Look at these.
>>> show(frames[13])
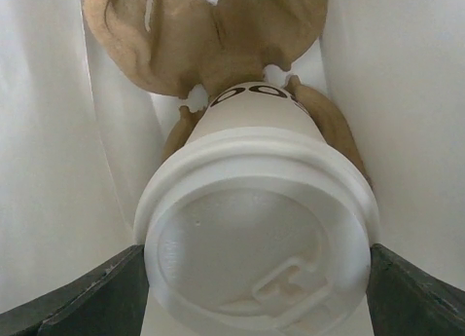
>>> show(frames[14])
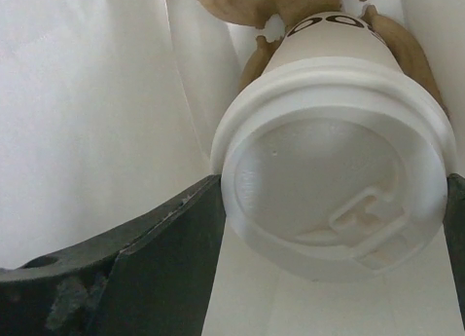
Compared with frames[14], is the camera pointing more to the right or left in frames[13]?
right

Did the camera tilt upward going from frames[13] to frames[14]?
no

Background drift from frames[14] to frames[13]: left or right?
left

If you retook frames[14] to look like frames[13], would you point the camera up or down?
up

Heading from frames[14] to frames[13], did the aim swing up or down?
up

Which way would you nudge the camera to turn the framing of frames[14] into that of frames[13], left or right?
right

